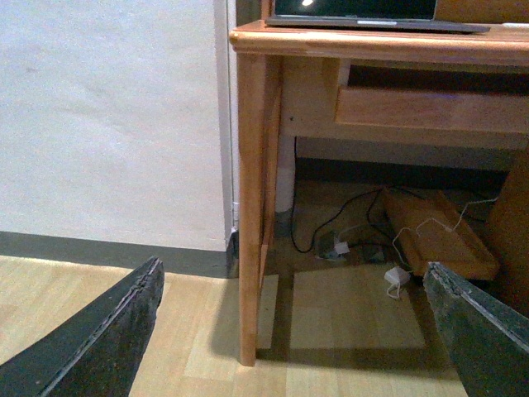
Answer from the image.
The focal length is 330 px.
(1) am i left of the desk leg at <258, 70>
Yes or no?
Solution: no
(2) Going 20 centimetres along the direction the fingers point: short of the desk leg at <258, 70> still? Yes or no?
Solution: yes
